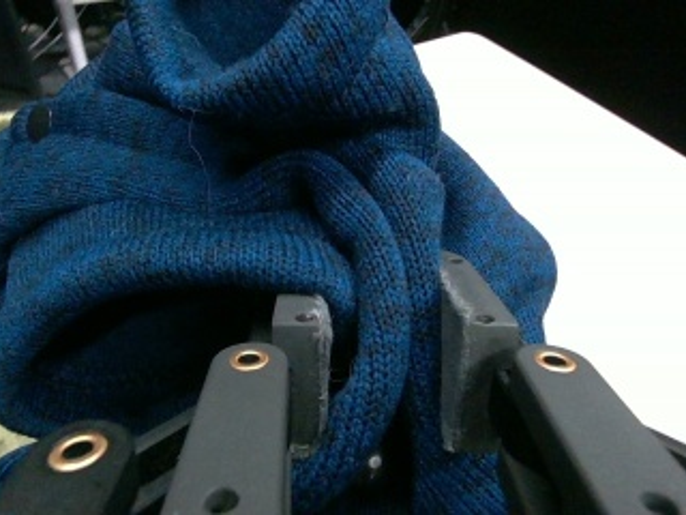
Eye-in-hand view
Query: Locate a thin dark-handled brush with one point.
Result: I can't spot any thin dark-handled brush.
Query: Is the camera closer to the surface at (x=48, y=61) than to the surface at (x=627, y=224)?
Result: No
